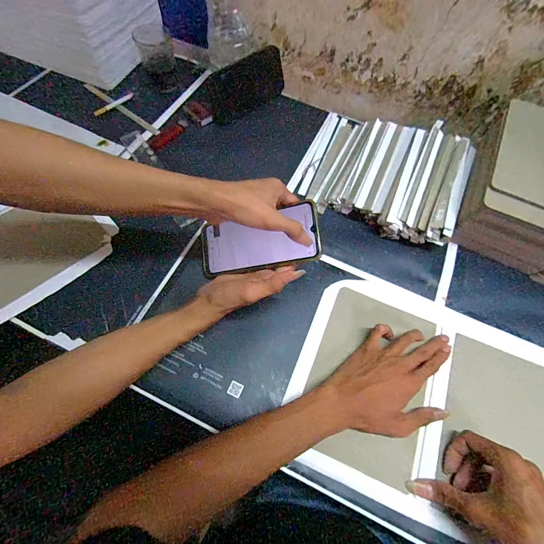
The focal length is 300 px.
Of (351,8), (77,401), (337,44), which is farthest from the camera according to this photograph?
(337,44)

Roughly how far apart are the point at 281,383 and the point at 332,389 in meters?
0.068

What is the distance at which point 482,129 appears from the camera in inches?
23.48

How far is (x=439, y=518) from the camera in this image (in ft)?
1.046

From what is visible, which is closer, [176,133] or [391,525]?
[391,525]

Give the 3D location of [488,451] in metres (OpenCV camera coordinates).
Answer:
(0.227, 0.188, 0.312)

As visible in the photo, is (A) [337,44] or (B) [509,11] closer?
(B) [509,11]

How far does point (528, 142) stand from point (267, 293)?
55.1 cm

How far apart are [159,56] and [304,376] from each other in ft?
2.050

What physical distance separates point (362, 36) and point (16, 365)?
844mm

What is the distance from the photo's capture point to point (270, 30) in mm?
594

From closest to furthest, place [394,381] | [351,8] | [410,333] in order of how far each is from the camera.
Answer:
[394,381], [410,333], [351,8]

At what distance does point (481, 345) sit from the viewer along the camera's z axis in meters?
0.415

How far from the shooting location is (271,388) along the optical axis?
1.219 ft

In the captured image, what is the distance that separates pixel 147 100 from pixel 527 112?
2.281 ft

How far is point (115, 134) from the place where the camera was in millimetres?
546

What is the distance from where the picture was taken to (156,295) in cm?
41.8

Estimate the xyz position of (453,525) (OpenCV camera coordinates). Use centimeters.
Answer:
(19.2, 26.8, 31.3)

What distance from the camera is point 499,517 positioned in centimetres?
26.7

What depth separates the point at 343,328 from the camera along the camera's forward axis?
1.383ft

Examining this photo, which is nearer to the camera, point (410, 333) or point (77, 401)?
point (77, 401)

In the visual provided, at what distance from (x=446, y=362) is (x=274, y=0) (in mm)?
686

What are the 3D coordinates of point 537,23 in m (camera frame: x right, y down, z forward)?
(0.404, -0.377, 0.452)
